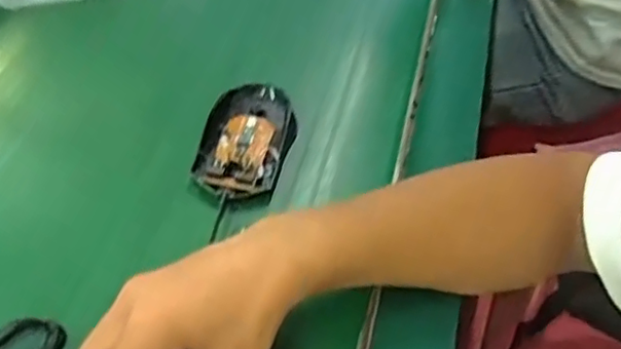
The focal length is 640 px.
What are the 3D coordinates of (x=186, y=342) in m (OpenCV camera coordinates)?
(-0.060, 0.081, 0.309)

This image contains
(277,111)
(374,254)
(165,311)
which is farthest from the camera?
(277,111)

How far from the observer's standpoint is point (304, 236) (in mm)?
345

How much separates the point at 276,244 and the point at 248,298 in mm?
33

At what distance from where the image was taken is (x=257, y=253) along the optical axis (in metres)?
0.329

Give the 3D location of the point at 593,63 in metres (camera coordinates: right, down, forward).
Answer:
(0.366, -0.144, 0.829)

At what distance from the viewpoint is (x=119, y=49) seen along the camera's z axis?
913 millimetres

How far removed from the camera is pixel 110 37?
89.7 centimetres

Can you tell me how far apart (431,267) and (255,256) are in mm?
116

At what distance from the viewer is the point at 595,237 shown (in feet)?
1.235

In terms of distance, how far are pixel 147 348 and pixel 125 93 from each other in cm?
70.4

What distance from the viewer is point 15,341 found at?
0.355m

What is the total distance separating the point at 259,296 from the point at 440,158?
0.557 m

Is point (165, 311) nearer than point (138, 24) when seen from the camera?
Yes

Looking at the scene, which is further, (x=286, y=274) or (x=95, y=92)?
(x=95, y=92)

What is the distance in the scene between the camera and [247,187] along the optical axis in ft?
1.470

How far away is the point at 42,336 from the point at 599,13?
728mm

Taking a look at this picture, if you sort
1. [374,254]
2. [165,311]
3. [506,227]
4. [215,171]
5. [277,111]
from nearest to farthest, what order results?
[165,311] → [374,254] → [506,227] → [215,171] → [277,111]

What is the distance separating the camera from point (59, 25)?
0.865 m

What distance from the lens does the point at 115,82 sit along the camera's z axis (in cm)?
93.2

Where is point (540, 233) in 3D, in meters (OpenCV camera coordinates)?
(0.147, 0.038, 0.409)

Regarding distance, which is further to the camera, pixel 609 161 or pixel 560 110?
pixel 560 110

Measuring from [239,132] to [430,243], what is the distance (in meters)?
0.174
